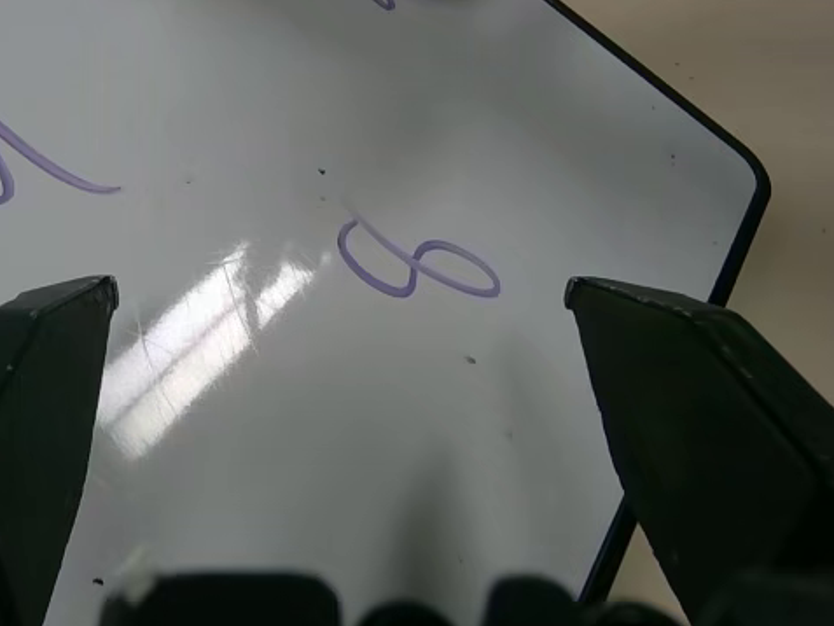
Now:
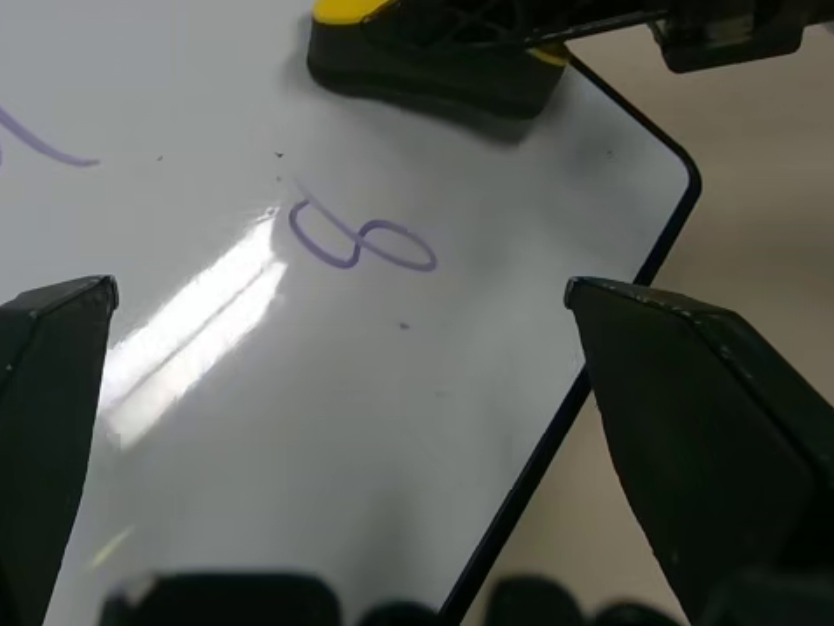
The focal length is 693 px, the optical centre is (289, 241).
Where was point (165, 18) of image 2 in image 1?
[188, 24]
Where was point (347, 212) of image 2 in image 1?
[402, 236]
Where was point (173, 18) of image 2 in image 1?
[198, 24]
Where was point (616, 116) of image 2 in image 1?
[676, 117]
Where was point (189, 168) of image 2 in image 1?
[223, 192]
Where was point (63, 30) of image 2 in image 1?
[77, 41]
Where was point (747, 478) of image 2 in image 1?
on the gripper
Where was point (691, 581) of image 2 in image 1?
on the gripper
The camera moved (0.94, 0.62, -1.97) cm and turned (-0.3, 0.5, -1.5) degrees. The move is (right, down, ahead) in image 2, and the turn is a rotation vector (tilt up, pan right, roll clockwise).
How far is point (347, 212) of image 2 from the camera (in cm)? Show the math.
Match in image 1: (402, 236)
Lens distortion: small
Without the rotation = (402, 236) rotated by (0.3, -0.5, 1.5) degrees = (396, 235)
Shift in x = 396 − 347 = 49 px
Pixels from centre = 396 − 289 = 107 px
Depth = (focal length × move right − pixels from centre × move ahead) ÷ shift = (693 × 0.94 − 107 × (-1.97)) ÷ 49 = (651.42 − (-210.79)) ÷ 49 = 862.21 ÷ 49 = 17.6 cm
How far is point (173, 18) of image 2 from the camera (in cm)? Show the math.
Match in image 1: (198, 24)
Lens distortion: small
Without the rotation = (198, 24) rotated by (0.3, -0.5, 1.5) degrees = (197, 17)
Shift in x = 197 − 173 = 24 px
Pixels from centre = 197 − 289 = -92 px
Depth = (focal length × move right − pixels from centre × move ahead) ÷ shift = (693 × 0.94 − (-92) × (-1.97)) ÷ 24 = (651.42 − 181.24) ÷ 24 = 470.18 ÷ 24 = 19.6 cm
